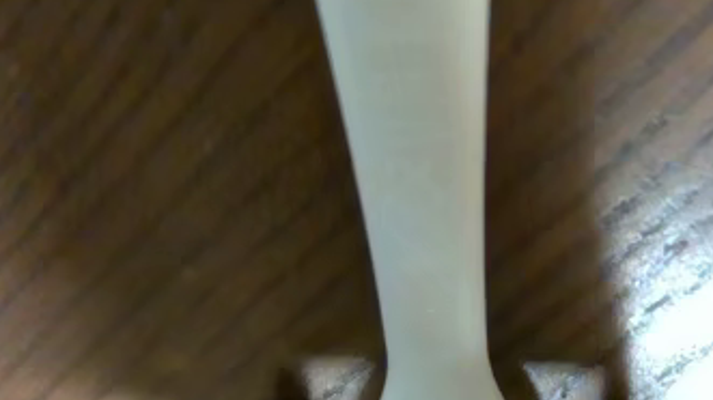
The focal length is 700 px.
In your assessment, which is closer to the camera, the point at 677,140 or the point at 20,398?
the point at 677,140

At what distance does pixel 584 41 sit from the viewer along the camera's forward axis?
71mm

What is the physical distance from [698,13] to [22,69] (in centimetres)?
7.3

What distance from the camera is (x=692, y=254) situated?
0.078 metres

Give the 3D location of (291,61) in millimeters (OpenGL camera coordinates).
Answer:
(-7, 15, -76)

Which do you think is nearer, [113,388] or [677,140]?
[677,140]

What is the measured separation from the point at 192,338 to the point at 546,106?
2.11 inches

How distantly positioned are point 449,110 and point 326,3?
0.053 feet

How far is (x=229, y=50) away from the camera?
0.077 metres

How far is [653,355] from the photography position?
0.278ft

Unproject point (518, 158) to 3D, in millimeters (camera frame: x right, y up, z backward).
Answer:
(18, 5, -77)

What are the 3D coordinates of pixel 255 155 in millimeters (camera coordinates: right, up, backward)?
(-11, 5, -82)

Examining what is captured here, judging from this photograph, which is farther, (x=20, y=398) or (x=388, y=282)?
(x=20, y=398)

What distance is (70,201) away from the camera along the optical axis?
87 mm

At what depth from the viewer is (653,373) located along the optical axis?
3.38 inches

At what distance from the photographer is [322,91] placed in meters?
0.077

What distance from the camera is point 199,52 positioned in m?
0.078

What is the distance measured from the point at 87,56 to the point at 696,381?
8.3 centimetres

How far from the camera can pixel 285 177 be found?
8.2cm

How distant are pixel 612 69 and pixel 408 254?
30 mm

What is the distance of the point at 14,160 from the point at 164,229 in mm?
18
